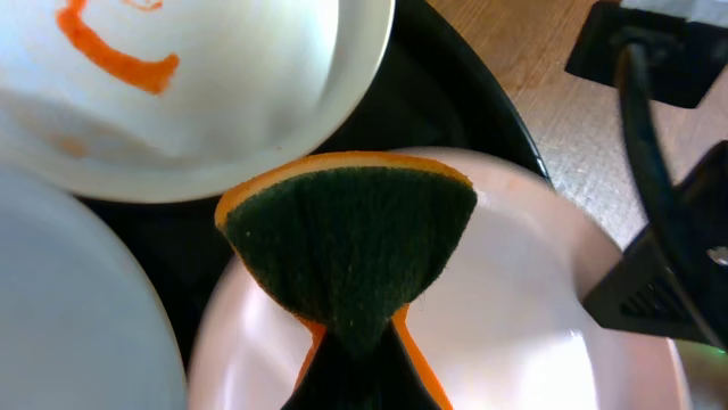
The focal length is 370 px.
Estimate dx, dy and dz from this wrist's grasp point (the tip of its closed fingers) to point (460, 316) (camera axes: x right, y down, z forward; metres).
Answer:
(0.044, 0.015, 0.069)

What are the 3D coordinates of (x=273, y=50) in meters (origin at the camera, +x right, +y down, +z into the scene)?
(-0.040, -0.068, 0.161)

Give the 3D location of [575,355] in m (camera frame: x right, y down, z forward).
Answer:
(0.097, 0.069, 0.169)

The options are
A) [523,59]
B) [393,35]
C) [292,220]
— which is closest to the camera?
[292,220]

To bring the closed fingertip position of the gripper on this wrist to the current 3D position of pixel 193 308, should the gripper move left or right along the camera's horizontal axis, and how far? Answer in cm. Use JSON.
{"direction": "left", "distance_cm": 6.7}

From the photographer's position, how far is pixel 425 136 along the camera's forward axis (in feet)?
0.623

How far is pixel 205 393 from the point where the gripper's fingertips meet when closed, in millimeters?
72

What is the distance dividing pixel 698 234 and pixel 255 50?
176mm

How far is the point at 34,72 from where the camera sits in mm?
134

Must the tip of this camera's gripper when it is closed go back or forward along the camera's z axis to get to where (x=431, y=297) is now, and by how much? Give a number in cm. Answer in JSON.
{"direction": "forward", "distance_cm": 6.7}

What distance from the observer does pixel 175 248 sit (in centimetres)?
14.9

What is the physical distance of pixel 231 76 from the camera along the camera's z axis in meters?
0.156

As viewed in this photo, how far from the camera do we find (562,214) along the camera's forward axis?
163 mm

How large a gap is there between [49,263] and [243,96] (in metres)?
0.094

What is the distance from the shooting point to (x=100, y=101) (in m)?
0.142

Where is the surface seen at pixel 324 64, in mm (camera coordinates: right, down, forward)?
(-18, -63, 166)

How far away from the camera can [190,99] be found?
0.151 metres

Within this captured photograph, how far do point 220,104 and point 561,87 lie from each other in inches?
7.89

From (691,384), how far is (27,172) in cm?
33.0

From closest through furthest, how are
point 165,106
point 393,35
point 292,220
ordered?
point 292,220
point 165,106
point 393,35

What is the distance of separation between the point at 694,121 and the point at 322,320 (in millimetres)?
314

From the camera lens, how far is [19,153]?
0.399 feet

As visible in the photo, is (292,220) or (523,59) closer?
(292,220)

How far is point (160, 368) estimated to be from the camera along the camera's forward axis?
5.09 inches

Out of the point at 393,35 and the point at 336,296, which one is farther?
the point at 393,35

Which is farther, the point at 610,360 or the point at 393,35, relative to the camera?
the point at 393,35

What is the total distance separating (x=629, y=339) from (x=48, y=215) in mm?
241
